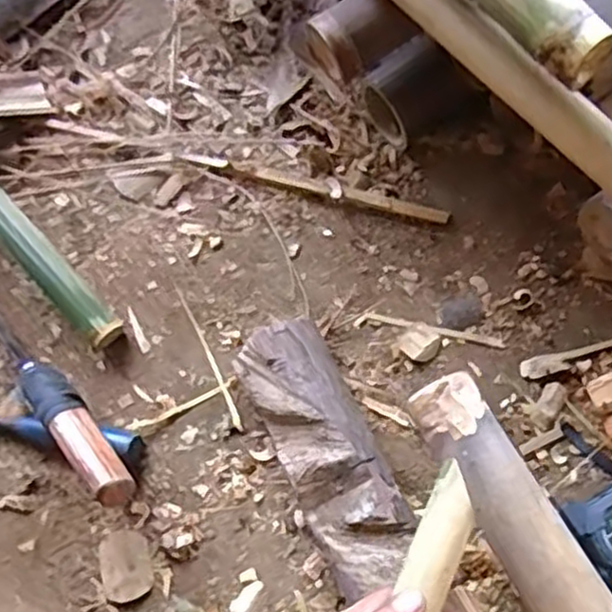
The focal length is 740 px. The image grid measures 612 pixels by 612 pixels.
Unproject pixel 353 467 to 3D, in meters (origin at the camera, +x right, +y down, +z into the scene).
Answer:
(0.036, 0.119, 0.534)

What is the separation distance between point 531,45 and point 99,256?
424mm

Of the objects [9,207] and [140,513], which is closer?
[140,513]

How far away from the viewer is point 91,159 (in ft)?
2.458

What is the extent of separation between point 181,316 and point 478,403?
0.296 metres

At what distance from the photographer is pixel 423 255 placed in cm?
65.2

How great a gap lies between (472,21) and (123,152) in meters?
0.363

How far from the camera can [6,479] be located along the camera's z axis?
0.649 m

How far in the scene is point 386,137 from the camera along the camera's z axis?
2.257 feet

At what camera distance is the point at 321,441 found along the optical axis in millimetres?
547

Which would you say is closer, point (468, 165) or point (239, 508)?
point (239, 508)

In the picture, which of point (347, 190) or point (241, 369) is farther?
point (347, 190)

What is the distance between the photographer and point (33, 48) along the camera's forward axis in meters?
0.791

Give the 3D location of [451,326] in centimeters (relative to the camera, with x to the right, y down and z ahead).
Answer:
(12.5, 1.9, 61.9)

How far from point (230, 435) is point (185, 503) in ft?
0.212

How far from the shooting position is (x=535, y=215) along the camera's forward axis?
637mm

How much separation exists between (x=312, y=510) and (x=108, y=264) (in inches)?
11.97

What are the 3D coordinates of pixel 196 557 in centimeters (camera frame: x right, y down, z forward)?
(-8.4, 20.0, 58.7)

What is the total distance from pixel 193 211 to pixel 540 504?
419 millimetres

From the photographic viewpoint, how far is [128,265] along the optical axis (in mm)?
703

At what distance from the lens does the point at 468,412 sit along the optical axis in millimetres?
483
